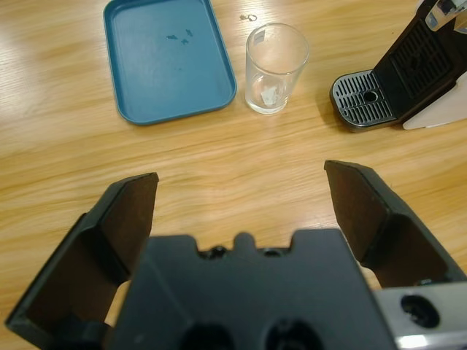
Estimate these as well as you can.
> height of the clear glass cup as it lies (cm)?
Around 8.2 cm
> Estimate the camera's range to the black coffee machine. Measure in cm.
Around 24.8 cm
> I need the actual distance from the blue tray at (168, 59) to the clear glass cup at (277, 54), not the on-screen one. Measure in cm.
Around 16.7 cm
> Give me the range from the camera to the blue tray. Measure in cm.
Around 33.0 cm
